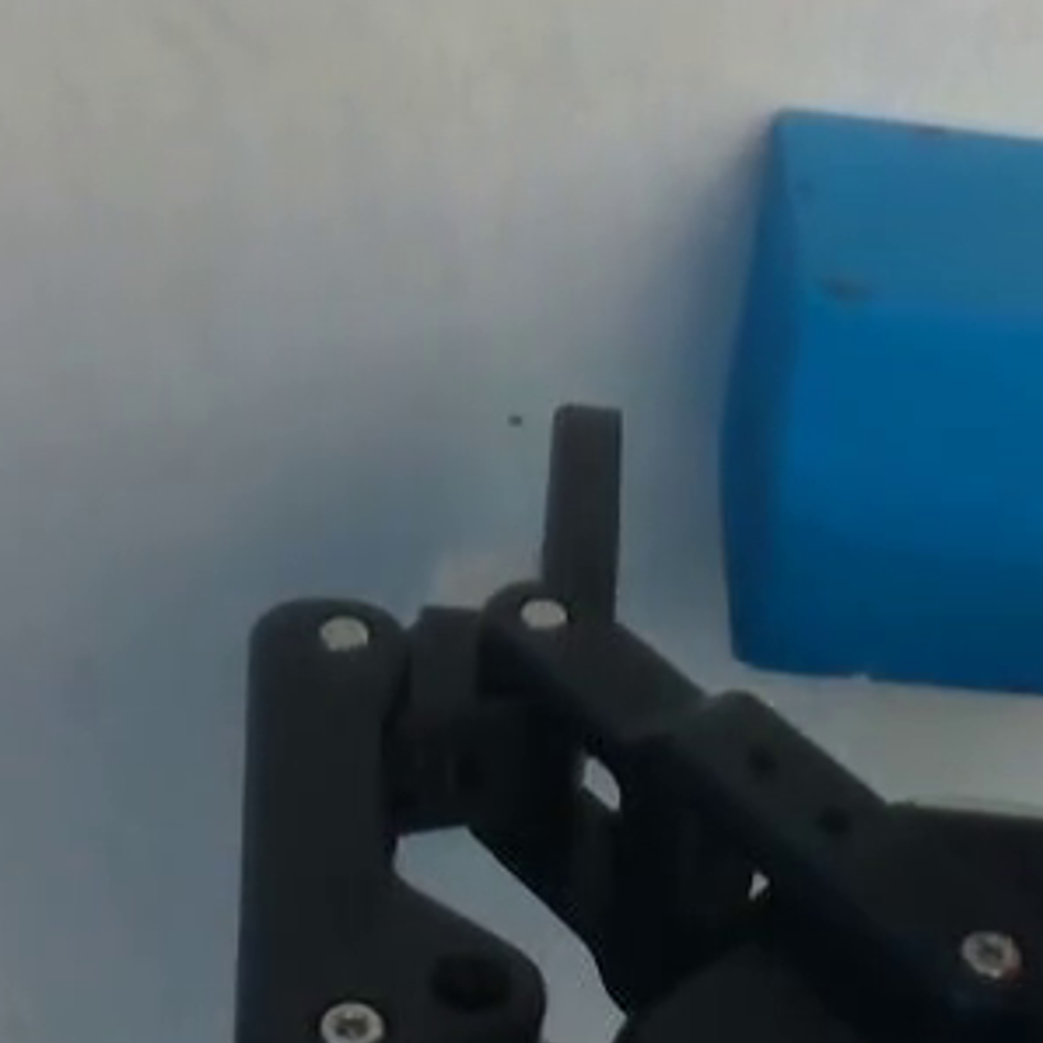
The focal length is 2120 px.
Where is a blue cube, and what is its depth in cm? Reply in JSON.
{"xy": [974, 397], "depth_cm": 23.2}
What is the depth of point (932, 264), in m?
0.234
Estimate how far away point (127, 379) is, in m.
0.282
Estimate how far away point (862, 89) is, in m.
0.261
